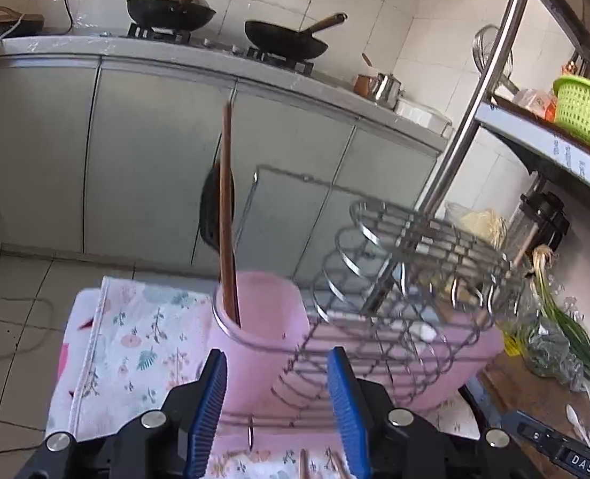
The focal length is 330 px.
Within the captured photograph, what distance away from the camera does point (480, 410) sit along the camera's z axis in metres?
0.432

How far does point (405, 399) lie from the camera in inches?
11.30

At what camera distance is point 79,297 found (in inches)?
13.02

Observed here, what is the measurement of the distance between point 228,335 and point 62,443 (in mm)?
130

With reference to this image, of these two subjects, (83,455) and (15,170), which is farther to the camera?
(15,170)

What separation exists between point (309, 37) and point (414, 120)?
1.635 ft

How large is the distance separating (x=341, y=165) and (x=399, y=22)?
0.962m

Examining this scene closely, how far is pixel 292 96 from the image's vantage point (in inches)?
35.63

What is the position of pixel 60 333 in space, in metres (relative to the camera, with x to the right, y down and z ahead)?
(-0.675, 0.254, 0.745)

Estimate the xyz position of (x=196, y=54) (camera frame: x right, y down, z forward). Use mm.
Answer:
(-252, -503, 756)

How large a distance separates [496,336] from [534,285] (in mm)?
410

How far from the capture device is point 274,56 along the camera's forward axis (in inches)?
42.70

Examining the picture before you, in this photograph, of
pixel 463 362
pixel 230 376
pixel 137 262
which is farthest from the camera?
pixel 137 262

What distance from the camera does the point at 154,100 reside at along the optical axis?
79.6 cm

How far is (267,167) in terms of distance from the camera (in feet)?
3.208

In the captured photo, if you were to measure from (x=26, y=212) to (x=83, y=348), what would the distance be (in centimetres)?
88.9

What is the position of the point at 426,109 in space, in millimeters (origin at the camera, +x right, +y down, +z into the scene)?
(485, -492, 1089)

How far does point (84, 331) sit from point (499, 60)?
0.810 metres

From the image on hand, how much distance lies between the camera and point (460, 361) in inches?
9.77

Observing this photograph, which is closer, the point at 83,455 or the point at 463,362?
the point at 83,455

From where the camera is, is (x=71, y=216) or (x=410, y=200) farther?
(x=410, y=200)

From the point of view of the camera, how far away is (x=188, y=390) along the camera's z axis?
0.086 metres

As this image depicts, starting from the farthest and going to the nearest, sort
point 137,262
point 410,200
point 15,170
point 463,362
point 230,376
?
point 410,200 > point 137,262 > point 15,170 > point 463,362 > point 230,376
